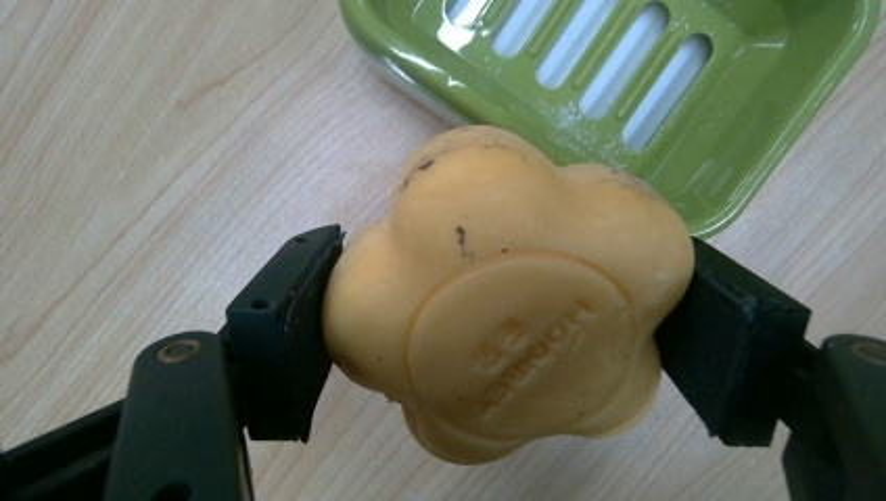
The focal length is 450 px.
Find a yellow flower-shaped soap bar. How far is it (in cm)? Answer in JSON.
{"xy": [502, 295], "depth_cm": 6.5}
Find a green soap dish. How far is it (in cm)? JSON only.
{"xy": [671, 88], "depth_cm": 14.3}
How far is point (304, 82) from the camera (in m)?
0.153
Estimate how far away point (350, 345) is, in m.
0.073
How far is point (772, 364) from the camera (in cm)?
6.6
